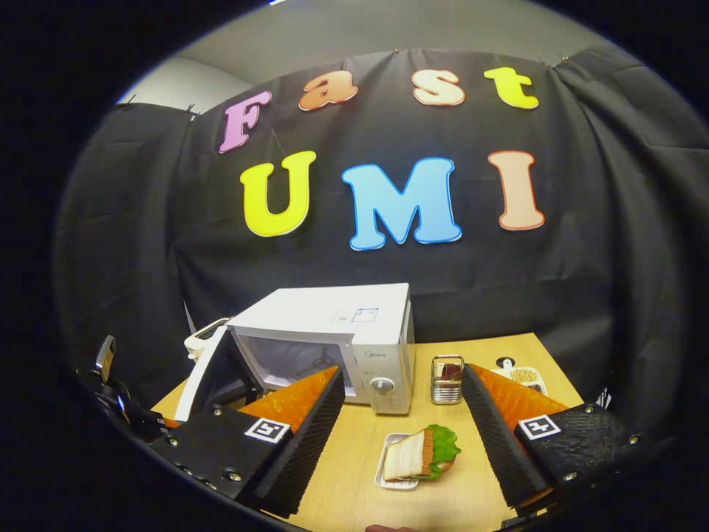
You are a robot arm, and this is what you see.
Q: Depth estimate for the point at (x=489, y=364), please. In centimetres, please.
A: 50.5
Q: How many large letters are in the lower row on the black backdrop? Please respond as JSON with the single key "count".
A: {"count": 3}
Q: Compute the depth of the point at (x=330, y=275) in camera coordinates. In centimetres, please.
A: 73.6
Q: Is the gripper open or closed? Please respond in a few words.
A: The gripper is open.
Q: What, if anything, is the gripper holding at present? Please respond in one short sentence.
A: The gripper is not holding anything.
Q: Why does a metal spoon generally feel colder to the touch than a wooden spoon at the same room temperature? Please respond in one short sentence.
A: Metal conducts heat away from the hand faster than wood does.
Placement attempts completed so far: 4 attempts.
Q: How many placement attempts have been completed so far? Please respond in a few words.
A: 4 attempts
Q: As seen in the photo, which lies farther from the camera: the point at (x=200, y=247) or the metal basket at (x=447, y=380)?
A: point at (x=200, y=247)
